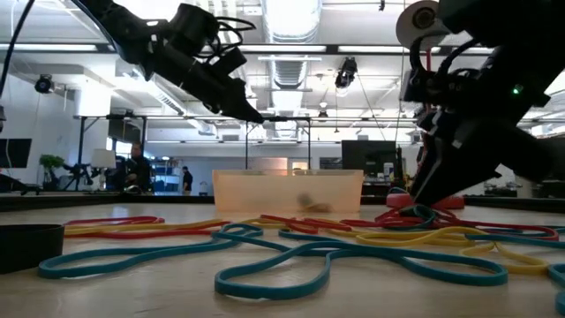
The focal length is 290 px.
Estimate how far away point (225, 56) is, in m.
0.49
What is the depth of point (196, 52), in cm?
52.0
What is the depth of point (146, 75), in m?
0.46
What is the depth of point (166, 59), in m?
0.46
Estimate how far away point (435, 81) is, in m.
0.25
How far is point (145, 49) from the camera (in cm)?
46.1
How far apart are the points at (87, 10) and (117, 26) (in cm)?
5.5
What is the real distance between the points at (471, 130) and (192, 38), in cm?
43.2
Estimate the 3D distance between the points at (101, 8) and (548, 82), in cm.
56.9
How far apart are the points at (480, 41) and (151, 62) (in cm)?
43.7
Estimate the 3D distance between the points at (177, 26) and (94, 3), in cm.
11.9
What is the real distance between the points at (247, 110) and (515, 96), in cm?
38.6
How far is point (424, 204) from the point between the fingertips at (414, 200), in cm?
1.9
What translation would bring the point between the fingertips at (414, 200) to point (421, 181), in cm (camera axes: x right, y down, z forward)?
1.2, -2.0, 0.8
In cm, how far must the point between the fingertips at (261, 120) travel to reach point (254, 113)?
2.7
